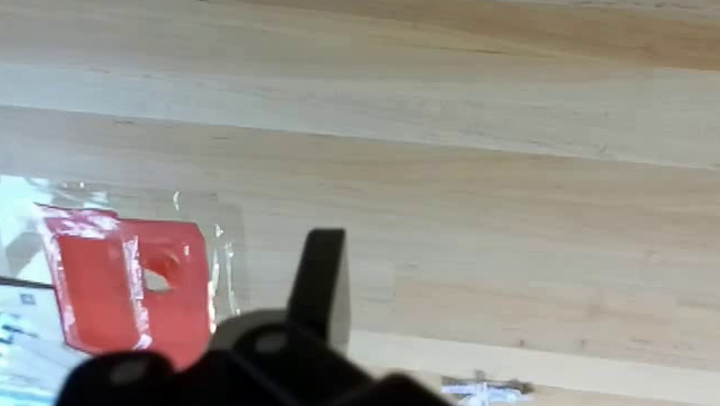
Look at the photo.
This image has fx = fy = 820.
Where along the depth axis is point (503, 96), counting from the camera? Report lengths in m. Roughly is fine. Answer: 0.51m
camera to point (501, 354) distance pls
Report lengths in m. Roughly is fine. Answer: 0.62m
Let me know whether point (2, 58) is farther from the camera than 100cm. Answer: no
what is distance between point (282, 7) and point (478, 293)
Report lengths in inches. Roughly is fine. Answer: 10in
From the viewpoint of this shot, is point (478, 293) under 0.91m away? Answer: yes
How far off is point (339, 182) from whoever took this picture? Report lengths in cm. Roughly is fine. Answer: 57cm
